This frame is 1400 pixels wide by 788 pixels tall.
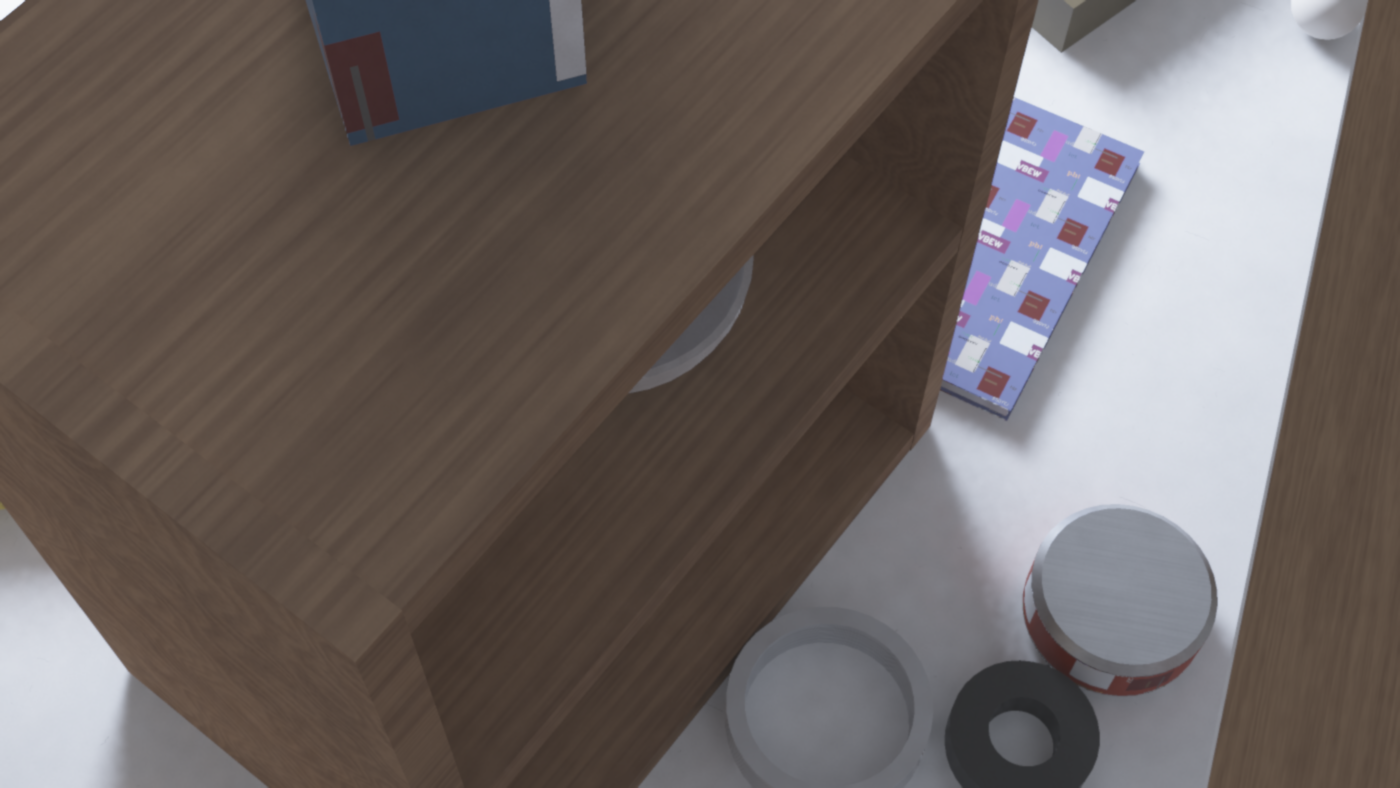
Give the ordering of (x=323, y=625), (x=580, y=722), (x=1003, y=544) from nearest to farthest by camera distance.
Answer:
(x=323, y=625) → (x=580, y=722) → (x=1003, y=544)

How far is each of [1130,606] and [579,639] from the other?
0.984 ft

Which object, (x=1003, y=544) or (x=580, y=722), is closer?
(x=580, y=722)

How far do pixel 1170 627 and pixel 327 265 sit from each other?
1.541 feet

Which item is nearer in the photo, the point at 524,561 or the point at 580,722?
the point at 524,561

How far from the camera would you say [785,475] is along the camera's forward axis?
89.6 centimetres

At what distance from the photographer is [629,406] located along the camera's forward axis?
70.9cm

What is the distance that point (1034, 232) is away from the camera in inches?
38.20

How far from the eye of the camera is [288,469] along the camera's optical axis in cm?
49.4

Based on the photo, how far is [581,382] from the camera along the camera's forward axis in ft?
1.67

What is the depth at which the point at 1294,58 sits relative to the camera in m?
1.04

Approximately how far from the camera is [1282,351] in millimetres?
951

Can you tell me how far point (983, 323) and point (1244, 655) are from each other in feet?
2.80

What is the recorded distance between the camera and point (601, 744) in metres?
0.83

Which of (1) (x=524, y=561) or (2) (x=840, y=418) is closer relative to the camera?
(1) (x=524, y=561)

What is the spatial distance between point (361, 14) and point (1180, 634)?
19.87 inches

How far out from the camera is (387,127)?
1.778 feet

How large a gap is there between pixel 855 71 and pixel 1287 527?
1299mm

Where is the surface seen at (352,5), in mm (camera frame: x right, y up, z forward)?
(-92, 103, 494)

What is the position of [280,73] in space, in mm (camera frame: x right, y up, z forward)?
(-125, 96, 557)

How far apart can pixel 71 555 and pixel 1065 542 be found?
43.6 cm

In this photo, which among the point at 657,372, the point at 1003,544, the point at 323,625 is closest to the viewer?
the point at 323,625

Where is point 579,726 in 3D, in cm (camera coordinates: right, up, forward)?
(-5.4, -14.9, 83.5)
